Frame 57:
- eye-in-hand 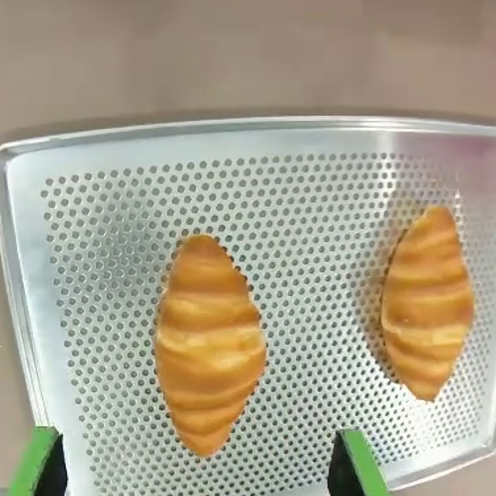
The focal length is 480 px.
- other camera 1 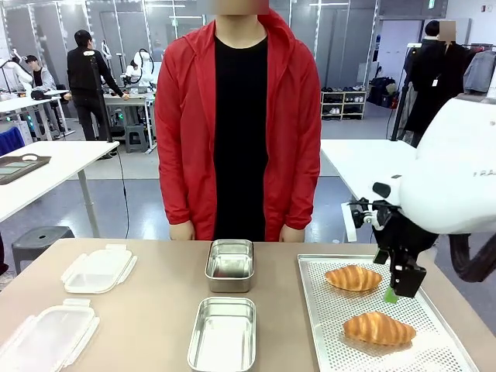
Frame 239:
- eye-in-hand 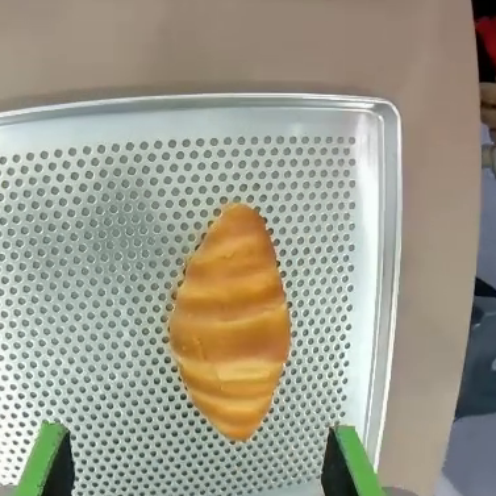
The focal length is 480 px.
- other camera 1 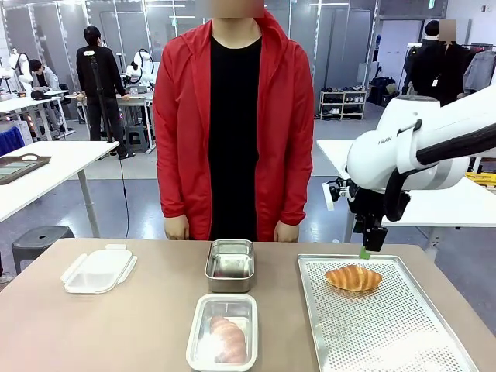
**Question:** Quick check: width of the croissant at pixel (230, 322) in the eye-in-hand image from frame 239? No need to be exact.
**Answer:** 7 cm

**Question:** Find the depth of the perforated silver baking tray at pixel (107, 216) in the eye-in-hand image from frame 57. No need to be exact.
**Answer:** 29 cm

